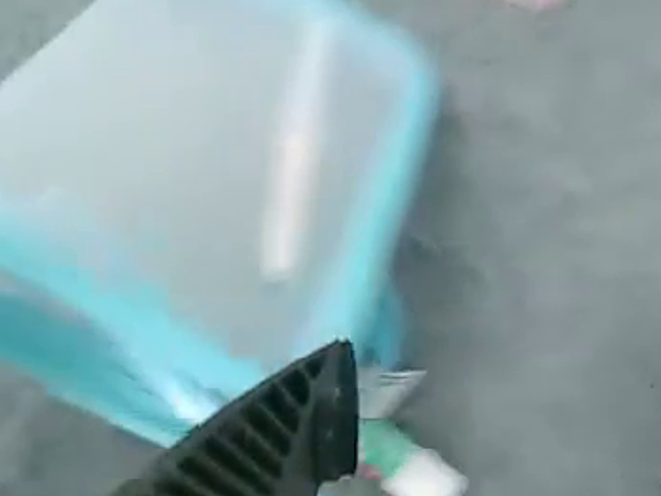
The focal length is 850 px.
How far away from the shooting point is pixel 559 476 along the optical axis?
0.328 m

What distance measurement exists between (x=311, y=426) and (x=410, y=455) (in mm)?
202

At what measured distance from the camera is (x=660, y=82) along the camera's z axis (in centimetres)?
37.6

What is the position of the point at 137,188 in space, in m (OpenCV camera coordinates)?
(-0.059, -0.018, 0.272)

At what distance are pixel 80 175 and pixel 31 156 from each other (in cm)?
1.4

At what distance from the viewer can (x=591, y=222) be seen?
1.172 feet

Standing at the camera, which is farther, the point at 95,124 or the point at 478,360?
the point at 478,360

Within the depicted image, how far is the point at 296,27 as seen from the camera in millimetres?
364

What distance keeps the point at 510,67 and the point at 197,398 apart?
223mm

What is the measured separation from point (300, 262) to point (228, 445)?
176 mm

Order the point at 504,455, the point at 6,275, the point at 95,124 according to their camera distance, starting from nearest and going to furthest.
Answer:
the point at 6,275 < the point at 95,124 < the point at 504,455

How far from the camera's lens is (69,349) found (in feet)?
0.782

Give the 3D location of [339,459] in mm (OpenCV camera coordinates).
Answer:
(1, 30, 124)

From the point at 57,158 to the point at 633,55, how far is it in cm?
25.4

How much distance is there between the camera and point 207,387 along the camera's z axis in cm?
22.5

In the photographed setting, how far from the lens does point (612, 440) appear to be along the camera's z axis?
1.089ft

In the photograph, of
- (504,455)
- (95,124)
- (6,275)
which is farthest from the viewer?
(504,455)

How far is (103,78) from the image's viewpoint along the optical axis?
0.982ft

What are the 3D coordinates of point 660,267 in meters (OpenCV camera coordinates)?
(0.141, 0.009, 0.353)

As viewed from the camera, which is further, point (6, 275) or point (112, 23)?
point (112, 23)

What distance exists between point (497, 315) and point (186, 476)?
258 millimetres

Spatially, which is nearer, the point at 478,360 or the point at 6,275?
the point at 6,275

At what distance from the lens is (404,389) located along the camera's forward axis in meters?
0.334
